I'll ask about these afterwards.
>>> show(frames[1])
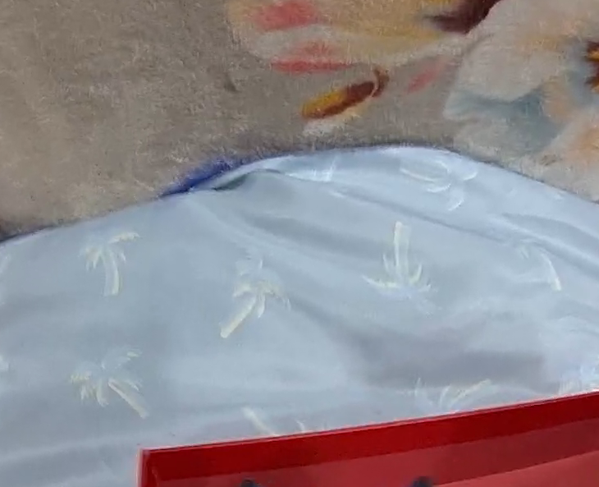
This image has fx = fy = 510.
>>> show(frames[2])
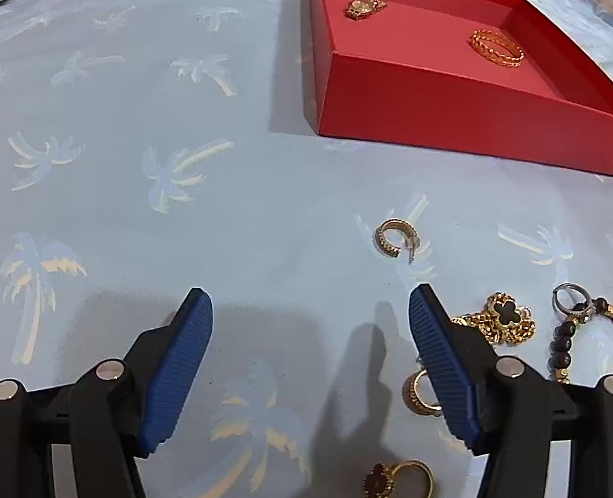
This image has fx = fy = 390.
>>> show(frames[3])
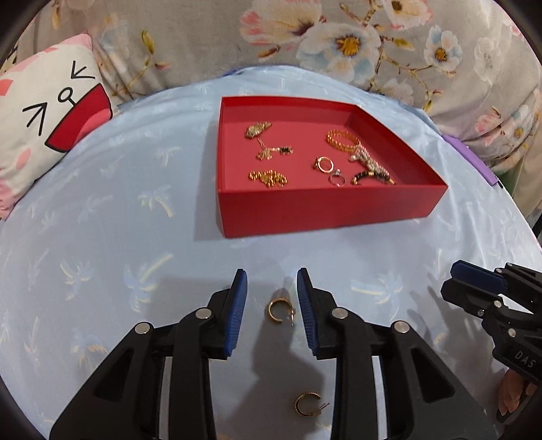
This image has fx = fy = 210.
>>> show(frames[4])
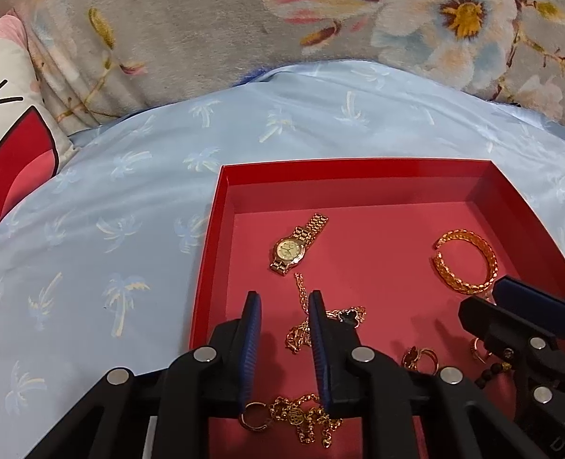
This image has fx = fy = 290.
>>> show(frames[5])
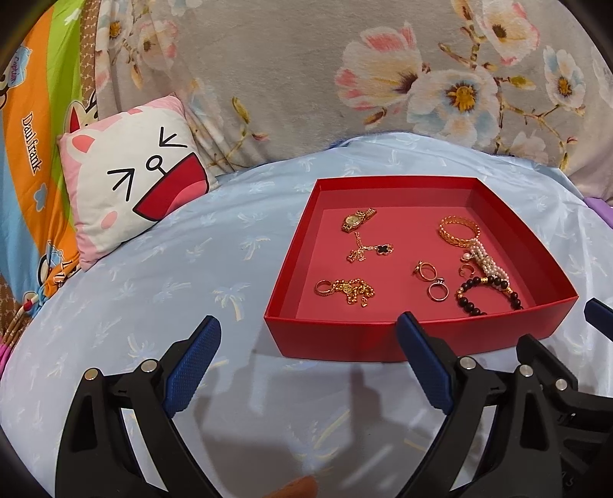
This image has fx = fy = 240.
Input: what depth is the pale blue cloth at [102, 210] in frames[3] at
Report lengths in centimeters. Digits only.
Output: 17.1
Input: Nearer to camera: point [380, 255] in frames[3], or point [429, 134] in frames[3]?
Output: point [380, 255] in frames[3]
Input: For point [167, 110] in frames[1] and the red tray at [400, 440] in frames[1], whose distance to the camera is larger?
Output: point [167, 110] in frames[1]
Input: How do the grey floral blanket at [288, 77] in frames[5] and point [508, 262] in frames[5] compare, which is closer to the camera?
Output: point [508, 262] in frames[5]
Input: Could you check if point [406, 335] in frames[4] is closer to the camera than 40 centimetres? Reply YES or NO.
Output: YES.
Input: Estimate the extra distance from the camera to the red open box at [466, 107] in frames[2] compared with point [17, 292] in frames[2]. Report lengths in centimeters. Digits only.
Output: 5.6
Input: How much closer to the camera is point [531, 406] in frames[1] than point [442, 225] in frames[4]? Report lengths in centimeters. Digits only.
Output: 4.4
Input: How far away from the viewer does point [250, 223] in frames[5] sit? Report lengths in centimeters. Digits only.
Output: 35.3
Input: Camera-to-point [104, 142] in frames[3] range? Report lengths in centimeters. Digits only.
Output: 26.5
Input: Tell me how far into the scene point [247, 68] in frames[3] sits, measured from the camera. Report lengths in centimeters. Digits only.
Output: 40.4
